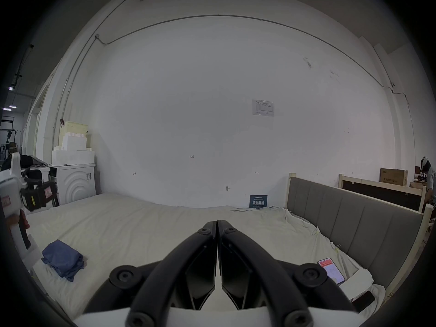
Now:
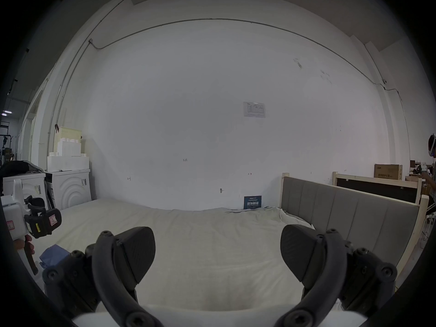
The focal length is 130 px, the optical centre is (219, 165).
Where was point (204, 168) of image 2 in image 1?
[210, 165]
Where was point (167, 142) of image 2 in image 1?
[174, 138]
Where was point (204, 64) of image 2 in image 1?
[212, 60]
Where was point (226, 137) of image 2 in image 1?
[234, 134]
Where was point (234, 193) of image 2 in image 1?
[240, 191]
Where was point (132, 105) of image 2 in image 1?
[140, 101]
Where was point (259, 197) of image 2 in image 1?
[265, 196]
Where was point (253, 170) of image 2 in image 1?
[260, 169]
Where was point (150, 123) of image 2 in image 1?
[157, 119]
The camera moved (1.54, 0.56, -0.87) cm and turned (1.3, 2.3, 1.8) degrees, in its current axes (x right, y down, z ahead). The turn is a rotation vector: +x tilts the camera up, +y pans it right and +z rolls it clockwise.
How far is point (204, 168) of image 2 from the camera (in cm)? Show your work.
Match in image 1: (210, 165)
Lens distortion: small
With the camera's turn undone = (210, 165) rotated by (-1.3, -2.3, -1.8) degrees = (205, 168)
Parallax in x = 205 − 204 = 1 px, too small to triangulate
Depth ≈ 118.9 cm
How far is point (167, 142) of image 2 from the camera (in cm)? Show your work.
Match in image 1: (174, 138)
Lens distortion: small
With the camera's turn undone = (174, 138) rotated by (-1.3, -2.3, -1.8) degrees = (167, 142)
Parallax in x = 167 − 167 = 0 px, too small to triangulate
Depth ≈ 117.6 cm
